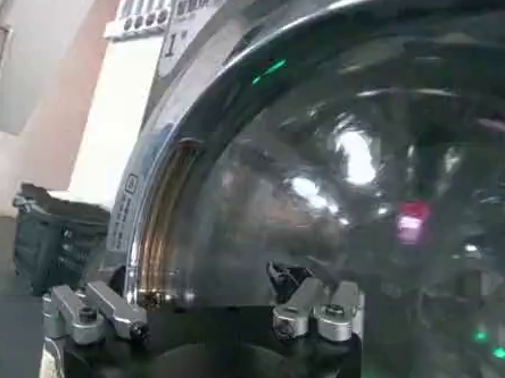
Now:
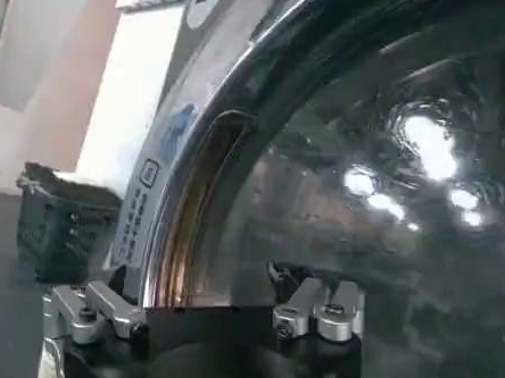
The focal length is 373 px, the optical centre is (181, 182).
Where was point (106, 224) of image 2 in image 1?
[98, 239]
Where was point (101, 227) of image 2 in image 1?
[94, 242]
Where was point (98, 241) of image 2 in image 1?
[91, 255]
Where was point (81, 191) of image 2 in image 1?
[73, 208]
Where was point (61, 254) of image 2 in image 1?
[56, 269]
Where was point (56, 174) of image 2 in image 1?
[50, 193]
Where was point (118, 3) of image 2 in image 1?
[106, 33]
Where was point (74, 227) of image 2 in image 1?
[68, 243]
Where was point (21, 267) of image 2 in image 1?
[18, 282]
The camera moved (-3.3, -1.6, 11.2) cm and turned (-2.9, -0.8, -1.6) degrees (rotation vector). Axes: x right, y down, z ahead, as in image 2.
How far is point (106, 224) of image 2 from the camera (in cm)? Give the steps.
Same point in image 1: (98, 239)
Lens distortion: small
Without the rotation = (98, 239) rotated by (2.9, 0.8, 1.6) degrees = (103, 217)
Shift in y = 217 - 224 = -7 px, too small to triangulate
Depth by eye ≈ 161.4 cm
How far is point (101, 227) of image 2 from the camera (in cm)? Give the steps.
Same point in image 1: (94, 242)
Lens distortion: small
Without the rotation = (94, 242) rotated by (2.9, 0.8, 1.6) degrees = (99, 220)
Shift in y = 220 - 227 = -7 px, too small to triangulate
Depth by eye ≈ 160.7 cm
